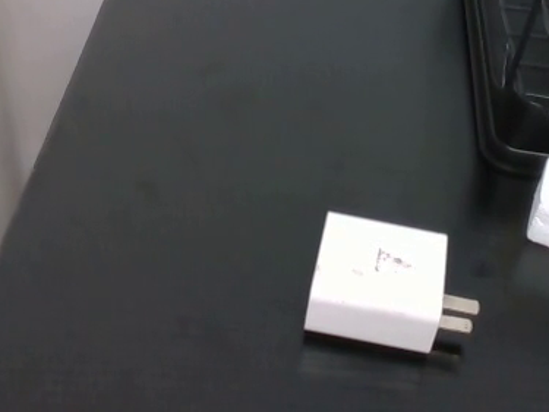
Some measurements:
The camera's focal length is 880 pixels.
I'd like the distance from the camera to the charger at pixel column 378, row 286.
The depth is 36.0 centimetres.
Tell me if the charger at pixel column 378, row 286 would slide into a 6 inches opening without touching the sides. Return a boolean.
true
